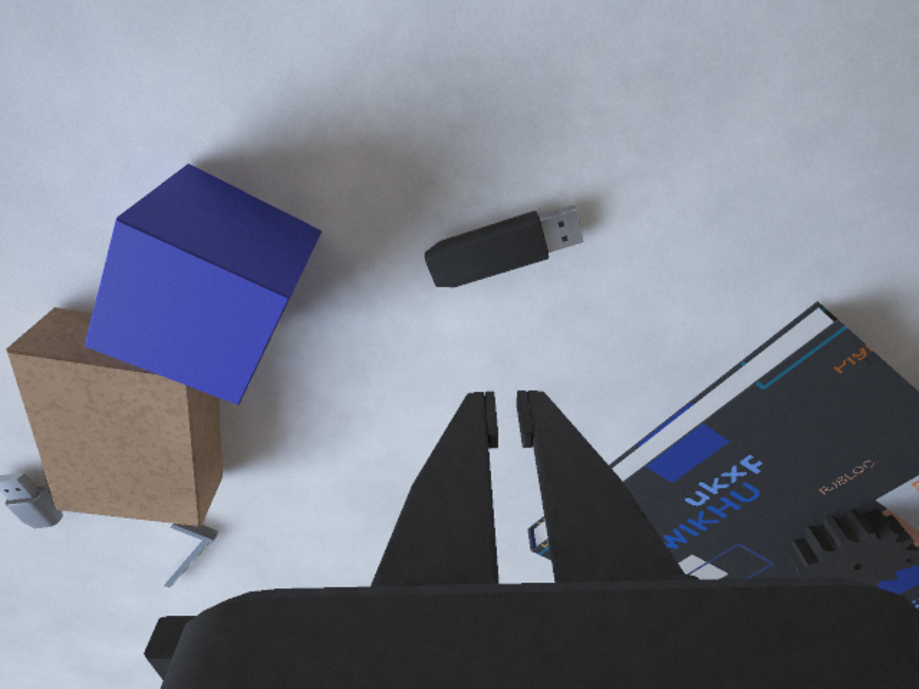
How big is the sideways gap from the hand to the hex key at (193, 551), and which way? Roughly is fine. Left 0.14 m.
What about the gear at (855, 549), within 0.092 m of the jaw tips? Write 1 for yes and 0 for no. 0
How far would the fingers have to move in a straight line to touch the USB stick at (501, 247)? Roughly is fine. 0.07 m.
